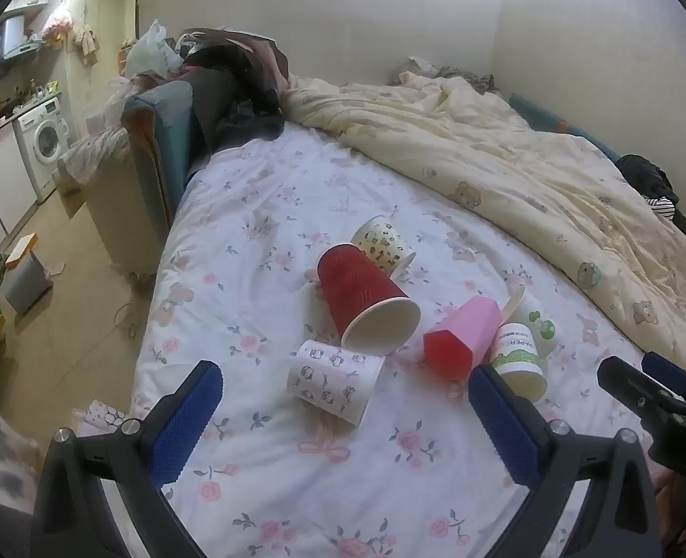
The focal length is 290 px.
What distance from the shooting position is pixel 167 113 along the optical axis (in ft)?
1.188

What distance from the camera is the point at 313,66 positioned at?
1.200 meters

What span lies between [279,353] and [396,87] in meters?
1.273

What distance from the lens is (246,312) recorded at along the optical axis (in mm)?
325

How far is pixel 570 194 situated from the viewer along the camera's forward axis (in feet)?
1.808

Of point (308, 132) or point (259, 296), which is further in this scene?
point (308, 132)

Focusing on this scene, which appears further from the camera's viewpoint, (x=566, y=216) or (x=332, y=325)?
(x=566, y=216)

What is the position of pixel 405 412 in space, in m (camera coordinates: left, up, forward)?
(-0.063, -0.134, 0.266)

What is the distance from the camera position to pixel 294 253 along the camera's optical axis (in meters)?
0.405

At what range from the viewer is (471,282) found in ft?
1.354

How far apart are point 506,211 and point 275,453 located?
531mm

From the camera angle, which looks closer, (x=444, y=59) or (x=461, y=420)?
(x=461, y=420)

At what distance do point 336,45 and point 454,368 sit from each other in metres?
1.565

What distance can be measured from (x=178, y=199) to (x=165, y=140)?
120 millimetres

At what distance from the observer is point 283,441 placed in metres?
0.229

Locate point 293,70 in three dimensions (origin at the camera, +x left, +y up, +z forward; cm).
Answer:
(25.6, 106.8, 119.5)

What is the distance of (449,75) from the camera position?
1.199 m

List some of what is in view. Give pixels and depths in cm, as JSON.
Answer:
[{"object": "red ribbed cup", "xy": [362, 295], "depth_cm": 27.0}, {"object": "small panda-print cup", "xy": [333, 382], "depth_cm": 22.2}]
